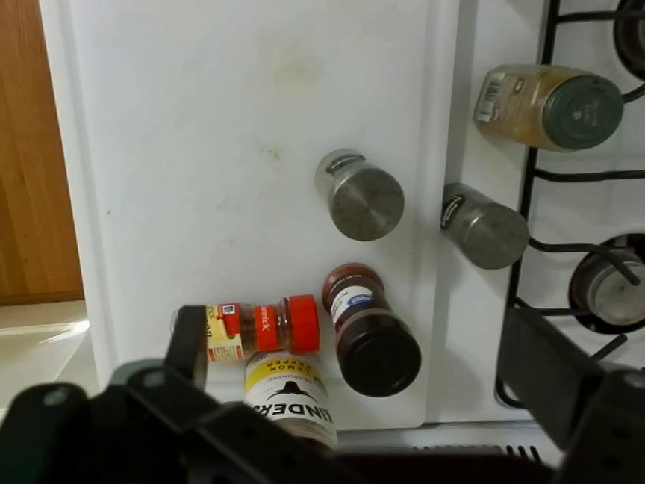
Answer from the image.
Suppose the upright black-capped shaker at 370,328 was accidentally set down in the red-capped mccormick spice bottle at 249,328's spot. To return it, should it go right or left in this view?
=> right
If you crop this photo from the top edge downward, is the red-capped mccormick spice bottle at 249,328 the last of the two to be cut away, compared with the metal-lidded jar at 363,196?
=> yes
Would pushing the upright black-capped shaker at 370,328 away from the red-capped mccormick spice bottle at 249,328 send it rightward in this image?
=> yes
